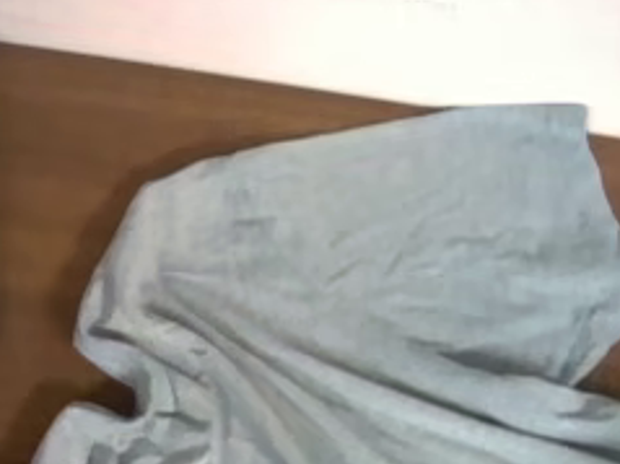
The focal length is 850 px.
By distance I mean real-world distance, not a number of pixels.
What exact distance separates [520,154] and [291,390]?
21.2 cm

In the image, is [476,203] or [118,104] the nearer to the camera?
[118,104]

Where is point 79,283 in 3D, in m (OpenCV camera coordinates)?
(-0.128, 0.028, 0.456)

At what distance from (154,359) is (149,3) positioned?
0.193 metres

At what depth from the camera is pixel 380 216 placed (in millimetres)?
518

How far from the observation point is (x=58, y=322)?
445 mm

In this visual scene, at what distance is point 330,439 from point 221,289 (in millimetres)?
103

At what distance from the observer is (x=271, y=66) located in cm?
51.9

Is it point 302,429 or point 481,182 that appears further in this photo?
point 481,182

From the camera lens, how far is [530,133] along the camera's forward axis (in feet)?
1.851

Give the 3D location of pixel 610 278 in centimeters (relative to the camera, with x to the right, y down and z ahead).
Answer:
(17.6, 3.0, 54.4)

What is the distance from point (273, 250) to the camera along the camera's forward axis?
494 mm

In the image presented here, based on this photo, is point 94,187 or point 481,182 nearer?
point 94,187

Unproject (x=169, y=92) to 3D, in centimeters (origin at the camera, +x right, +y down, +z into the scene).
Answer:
(-8.5, -8.4, 51.3)

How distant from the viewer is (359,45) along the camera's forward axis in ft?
1.637

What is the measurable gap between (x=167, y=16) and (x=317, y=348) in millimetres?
203

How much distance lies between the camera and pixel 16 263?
450 millimetres

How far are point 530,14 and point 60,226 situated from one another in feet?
0.891

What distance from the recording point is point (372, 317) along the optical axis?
495 mm

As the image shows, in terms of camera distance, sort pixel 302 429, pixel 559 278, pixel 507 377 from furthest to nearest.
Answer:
pixel 559 278 > pixel 507 377 > pixel 302 429

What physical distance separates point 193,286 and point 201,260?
0.016m

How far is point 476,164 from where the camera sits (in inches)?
21.51

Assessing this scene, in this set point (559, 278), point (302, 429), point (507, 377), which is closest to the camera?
point (302, 429)
